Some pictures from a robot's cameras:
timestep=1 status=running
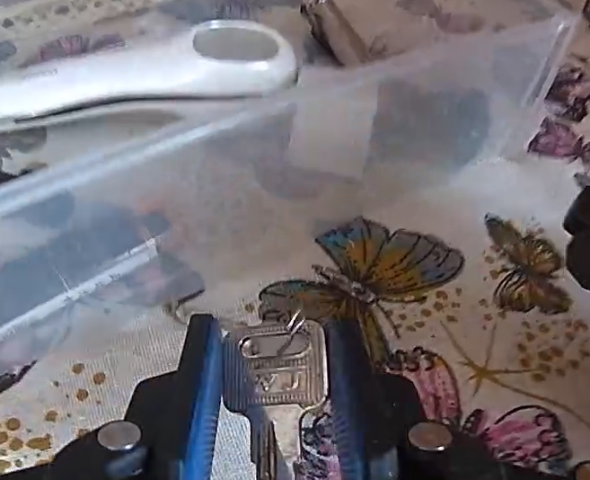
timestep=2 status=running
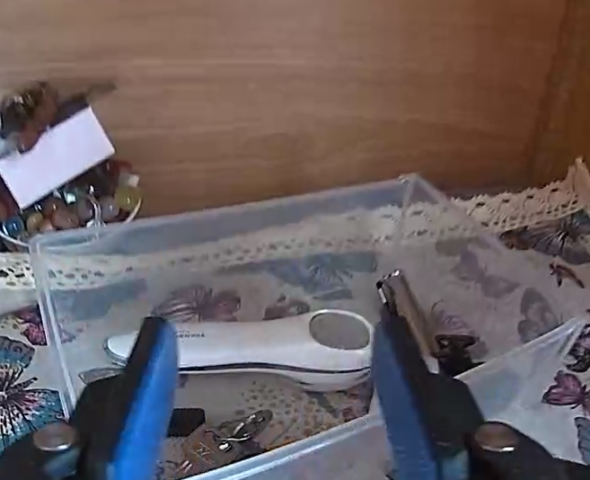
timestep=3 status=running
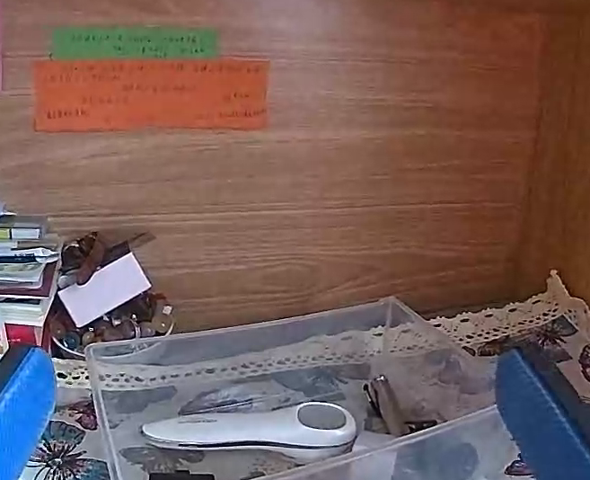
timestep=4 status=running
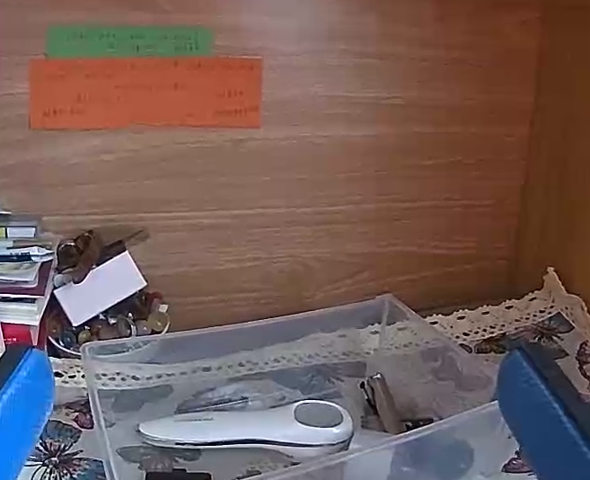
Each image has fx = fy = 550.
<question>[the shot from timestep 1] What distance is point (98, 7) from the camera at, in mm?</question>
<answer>272</answer>
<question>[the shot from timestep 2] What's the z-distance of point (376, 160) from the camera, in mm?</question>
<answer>504</answer>
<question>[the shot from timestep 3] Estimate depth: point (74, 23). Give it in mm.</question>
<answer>413</answer>
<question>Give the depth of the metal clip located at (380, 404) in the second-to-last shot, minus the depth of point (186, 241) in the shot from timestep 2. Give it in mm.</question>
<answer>80</answer>
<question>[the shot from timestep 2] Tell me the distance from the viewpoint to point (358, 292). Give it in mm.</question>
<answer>384</answer>
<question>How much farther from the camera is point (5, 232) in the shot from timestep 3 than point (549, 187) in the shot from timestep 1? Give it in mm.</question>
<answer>178</answer>
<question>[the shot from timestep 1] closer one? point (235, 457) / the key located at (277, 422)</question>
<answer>key located at (277, 422)</answer>
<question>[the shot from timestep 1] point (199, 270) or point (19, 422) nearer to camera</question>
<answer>point (19, 422)</answer>
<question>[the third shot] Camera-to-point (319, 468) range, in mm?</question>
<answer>276</answer>
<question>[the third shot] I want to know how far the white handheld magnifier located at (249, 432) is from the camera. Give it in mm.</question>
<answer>363</answer>
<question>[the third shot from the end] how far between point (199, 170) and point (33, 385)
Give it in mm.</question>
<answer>230</answer>
